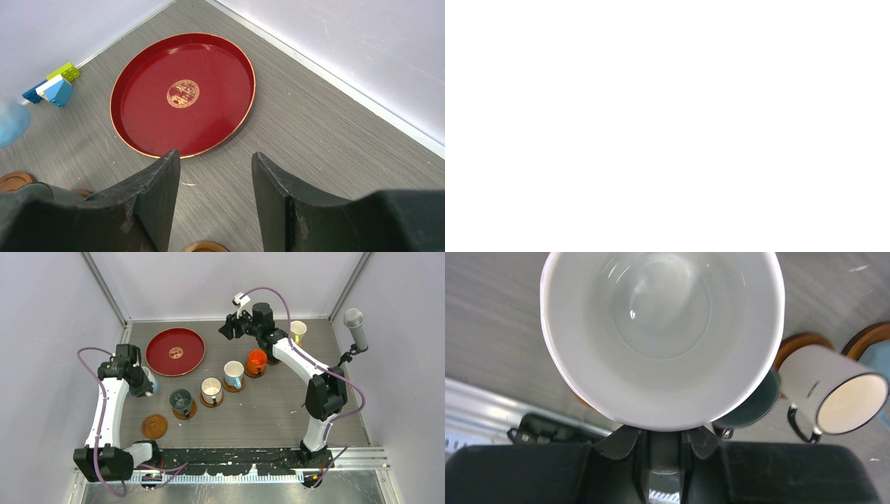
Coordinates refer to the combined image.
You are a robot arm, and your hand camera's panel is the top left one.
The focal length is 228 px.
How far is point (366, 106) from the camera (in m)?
0.41
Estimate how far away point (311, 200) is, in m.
0.07
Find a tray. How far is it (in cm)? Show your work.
Position in the image: (152, 104)
Edge pixels: (116, 131), (249, 60)
Size in pixels = √((249 − 116)² + (131 − 60)²) = 151 px
Actual size ≈ 30.3 cm
Distance = focal length × actual size / size in pixels = 228 × 30.3 / 151 = 45.8 cm
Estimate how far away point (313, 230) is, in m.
0.06
